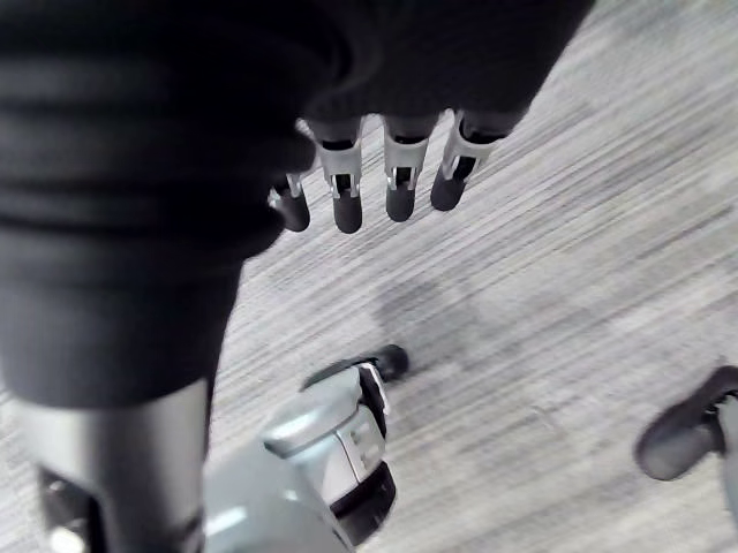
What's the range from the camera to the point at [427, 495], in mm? roughly 585 mm
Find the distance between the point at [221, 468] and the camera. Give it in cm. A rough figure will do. roughly 24 cm
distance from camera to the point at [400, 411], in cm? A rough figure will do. roughly 59 cm
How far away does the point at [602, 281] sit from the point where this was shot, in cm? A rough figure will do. roughly 55 cm
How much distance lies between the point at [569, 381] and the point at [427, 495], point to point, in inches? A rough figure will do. roughly 12 in
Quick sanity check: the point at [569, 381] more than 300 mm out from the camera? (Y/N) Y
